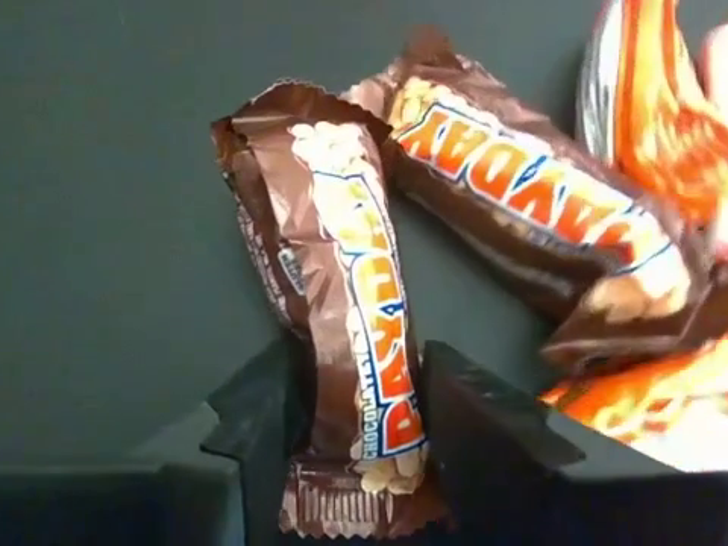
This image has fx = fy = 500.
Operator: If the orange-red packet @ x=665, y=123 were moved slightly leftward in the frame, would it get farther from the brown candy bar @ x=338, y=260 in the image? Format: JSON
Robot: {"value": "no"}
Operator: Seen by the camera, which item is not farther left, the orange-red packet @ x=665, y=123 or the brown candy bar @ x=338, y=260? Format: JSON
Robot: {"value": "the orange-red packet"}
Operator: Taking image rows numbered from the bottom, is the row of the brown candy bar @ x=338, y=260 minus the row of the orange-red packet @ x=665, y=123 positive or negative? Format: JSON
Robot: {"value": "negative"}
